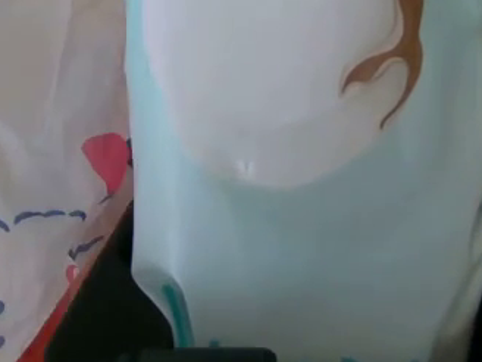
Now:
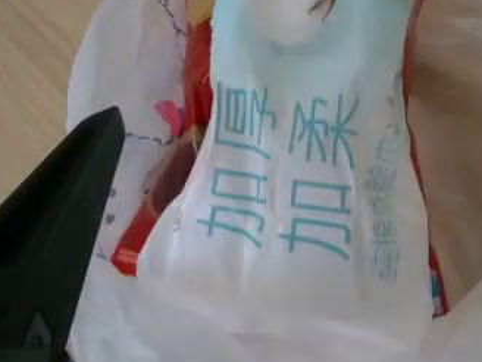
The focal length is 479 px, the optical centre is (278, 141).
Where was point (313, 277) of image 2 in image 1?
out of view
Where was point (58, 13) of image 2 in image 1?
out of view
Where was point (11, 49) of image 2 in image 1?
out of view
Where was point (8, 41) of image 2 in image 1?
out of view
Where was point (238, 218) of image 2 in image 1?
out of view
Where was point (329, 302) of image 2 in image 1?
out of view
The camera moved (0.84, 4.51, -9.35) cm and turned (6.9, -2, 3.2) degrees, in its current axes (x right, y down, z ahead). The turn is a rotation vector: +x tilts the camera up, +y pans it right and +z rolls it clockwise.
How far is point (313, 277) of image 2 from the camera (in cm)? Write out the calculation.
Match in image 1: out of view, so can't triangulate
Depth by eye ~ 13.2 cm
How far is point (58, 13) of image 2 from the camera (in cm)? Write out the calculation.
Match in image 1: out of view, so can't triangulate
Depth by eye ~ 40.5 cm
